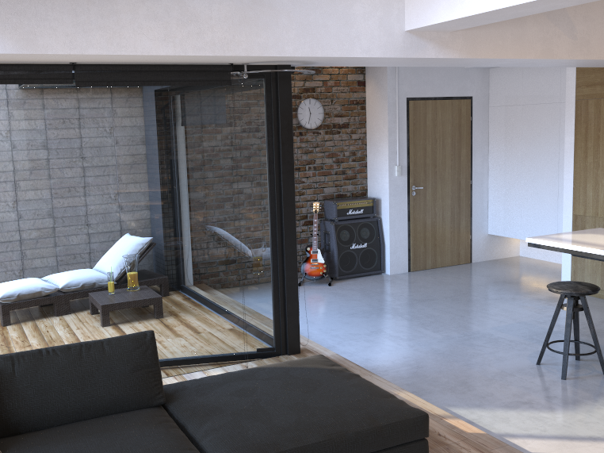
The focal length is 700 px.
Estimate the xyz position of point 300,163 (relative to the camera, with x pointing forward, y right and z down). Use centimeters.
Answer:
(842, -2, -76)

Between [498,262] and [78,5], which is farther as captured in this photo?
[498,262]

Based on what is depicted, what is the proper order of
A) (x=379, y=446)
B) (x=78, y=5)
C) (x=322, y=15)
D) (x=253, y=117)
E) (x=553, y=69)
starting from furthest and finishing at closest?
(x=553, y=69)
(x=253, y=117)
(x=322, y=15)
(x=78, y=5)
(x=379, y=446)

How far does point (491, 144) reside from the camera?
29.8 feet

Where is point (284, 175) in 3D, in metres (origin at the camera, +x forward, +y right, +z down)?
(4.89, -0.12, -0.35)

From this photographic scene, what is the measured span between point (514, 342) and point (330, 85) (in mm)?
3988

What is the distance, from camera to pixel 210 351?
16.4ft

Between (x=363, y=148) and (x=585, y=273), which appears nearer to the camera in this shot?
(x=585, y=273)

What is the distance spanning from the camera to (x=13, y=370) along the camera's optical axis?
3.01 meters

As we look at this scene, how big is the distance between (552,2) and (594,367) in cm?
280

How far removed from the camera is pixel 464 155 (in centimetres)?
896

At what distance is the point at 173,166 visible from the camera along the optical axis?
15.7 feet

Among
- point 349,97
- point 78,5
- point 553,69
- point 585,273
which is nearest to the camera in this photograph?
point 78,5

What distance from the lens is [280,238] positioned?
4.96 metres

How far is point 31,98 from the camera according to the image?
14.9 ft

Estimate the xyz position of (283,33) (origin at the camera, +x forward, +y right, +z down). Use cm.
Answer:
(422, -11, -115)

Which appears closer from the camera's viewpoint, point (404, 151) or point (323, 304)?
point (323, 304)

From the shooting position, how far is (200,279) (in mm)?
4918

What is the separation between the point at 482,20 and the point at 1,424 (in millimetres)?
3426

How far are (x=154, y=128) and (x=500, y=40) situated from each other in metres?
2.49

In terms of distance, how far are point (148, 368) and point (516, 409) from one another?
2.48m

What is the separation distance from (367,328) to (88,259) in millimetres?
2729

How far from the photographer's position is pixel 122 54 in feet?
12.4
